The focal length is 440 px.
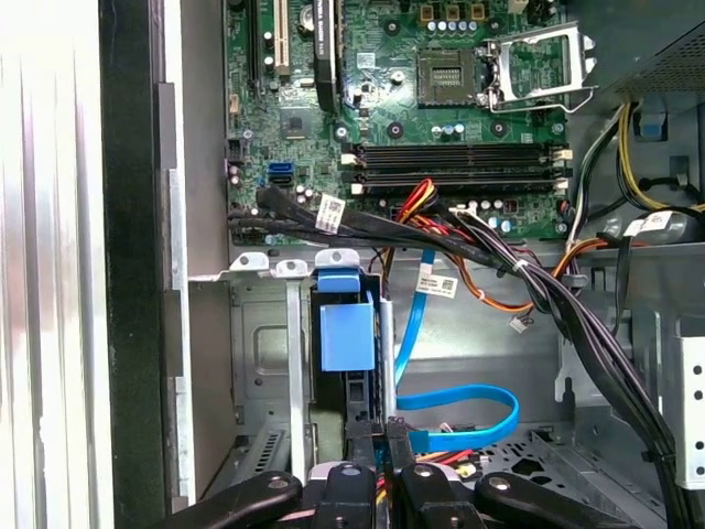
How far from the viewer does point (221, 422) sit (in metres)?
0.275

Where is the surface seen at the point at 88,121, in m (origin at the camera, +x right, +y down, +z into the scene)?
(-0.196, -0.110, 0.324)

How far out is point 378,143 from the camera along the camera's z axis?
1.023ft

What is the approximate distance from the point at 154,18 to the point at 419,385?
0.904ft

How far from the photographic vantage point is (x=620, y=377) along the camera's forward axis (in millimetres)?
209

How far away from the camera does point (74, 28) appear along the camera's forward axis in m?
0.324

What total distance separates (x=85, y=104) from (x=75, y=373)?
0.202 meters

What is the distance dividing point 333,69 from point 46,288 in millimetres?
264

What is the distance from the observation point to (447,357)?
32.9 cm

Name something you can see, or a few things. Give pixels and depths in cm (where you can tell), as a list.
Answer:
- bright blue plastic caddy (344, 332): 17.1 cm
- flat blue data cable (467, 439)
- green motherboard (419, 99): 31.1 cm

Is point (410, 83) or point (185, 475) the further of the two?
point (410, 83)

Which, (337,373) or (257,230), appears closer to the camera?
(337,373)

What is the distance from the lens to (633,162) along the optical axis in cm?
32.5

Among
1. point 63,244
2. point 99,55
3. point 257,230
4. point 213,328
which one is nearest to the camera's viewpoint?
point 99,55

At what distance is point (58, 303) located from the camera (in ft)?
1.065

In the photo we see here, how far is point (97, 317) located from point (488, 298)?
288 mm

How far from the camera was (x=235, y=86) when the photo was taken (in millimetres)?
308

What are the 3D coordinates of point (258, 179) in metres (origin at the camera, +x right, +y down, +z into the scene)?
(-0.064, -0.063, 0.306)
